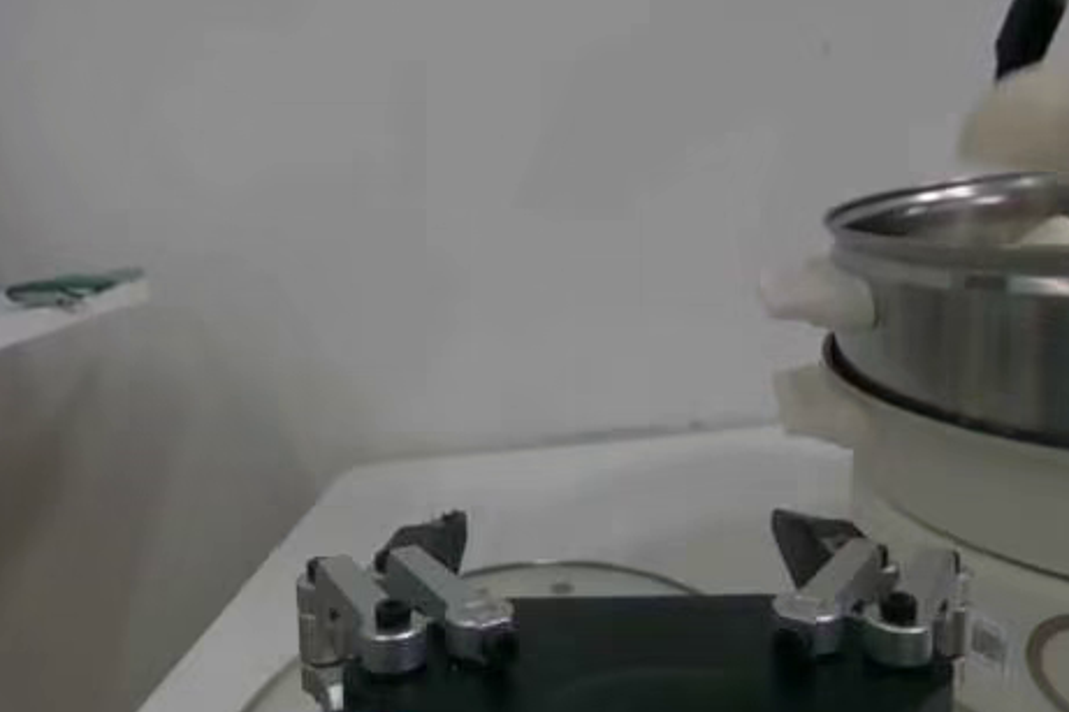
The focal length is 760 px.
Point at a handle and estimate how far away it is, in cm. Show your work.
Pixel: (819, 295)
Edge pixels: (759, 294), (870, 294)
Span in the image = 870 - 759 = 111 px
Actual span ≈ 5.1 cm
Distance = focal length * actual span / span in the image = 760 * 5.1 / 111 = 34.9 cm
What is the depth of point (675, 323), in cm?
69.3
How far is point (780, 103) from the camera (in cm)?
63.3
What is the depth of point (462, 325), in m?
0.71
